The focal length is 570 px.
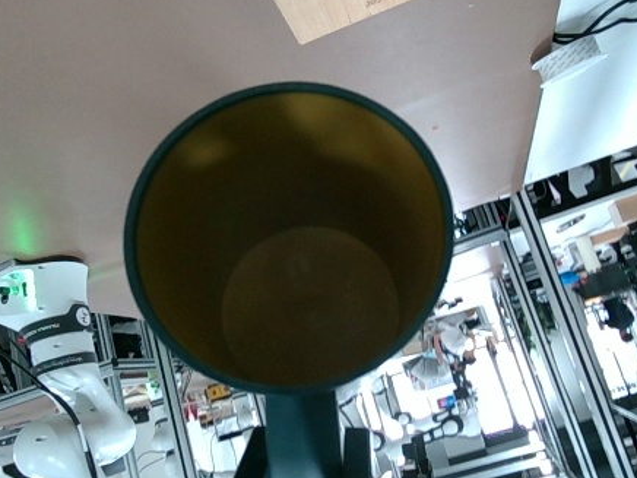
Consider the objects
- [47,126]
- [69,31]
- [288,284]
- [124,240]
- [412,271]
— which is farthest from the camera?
[47,126]

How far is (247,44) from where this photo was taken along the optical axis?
659mm

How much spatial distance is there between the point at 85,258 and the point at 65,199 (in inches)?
11.09

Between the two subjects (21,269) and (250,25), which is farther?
(21,269)

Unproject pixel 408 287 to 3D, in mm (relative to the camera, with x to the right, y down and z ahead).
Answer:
(26, 14, 162)

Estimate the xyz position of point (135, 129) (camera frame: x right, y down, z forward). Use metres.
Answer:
(-0.240, -0.143, 0.761)

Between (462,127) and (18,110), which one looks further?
(462,127)

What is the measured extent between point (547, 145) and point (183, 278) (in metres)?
1.274

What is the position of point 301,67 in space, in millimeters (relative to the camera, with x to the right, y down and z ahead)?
(-21, -217, 732)

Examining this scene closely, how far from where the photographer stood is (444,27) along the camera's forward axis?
732 millimetres

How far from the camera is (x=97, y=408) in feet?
3.509

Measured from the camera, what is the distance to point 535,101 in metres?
1.031

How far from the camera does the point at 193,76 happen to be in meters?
0.689

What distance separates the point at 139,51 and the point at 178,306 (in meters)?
0.546

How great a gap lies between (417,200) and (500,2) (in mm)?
668

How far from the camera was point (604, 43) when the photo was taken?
0.879 m

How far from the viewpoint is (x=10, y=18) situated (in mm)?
534

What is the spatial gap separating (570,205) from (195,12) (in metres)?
1.794

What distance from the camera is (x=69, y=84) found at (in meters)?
0.641

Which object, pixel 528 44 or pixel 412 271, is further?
pixel 528 44

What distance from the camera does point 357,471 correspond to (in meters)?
0.133

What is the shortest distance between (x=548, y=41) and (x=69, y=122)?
67.3cm

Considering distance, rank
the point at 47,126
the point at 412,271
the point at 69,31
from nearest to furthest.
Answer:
the point at 412,271 → the point at 69,31 → the point at 47,126
